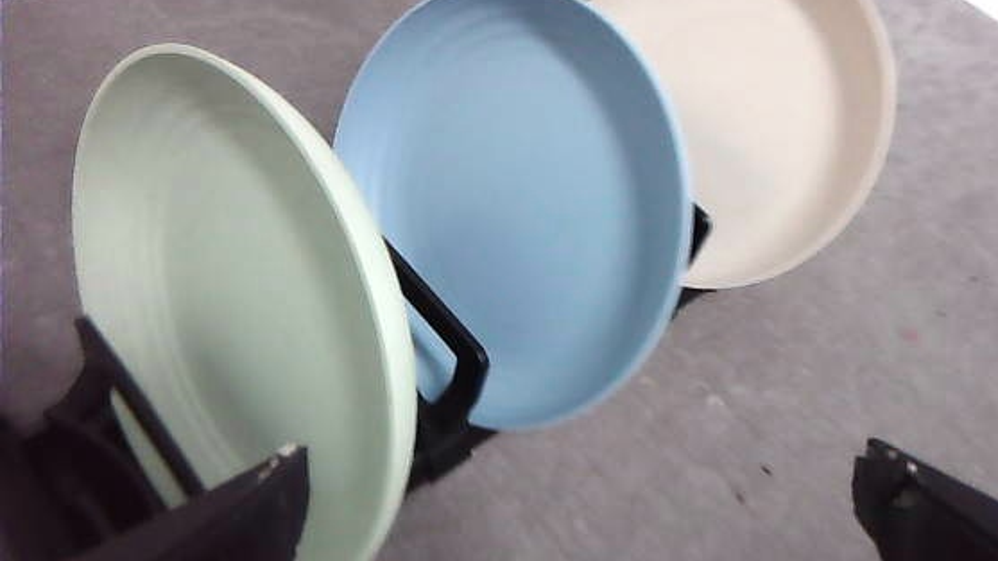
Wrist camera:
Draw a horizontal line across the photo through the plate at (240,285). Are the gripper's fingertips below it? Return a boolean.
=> true
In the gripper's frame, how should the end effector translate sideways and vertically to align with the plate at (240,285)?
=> 140 mm left; 36 mm down
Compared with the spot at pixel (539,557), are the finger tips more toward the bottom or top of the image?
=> top
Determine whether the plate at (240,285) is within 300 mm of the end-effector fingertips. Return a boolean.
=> true
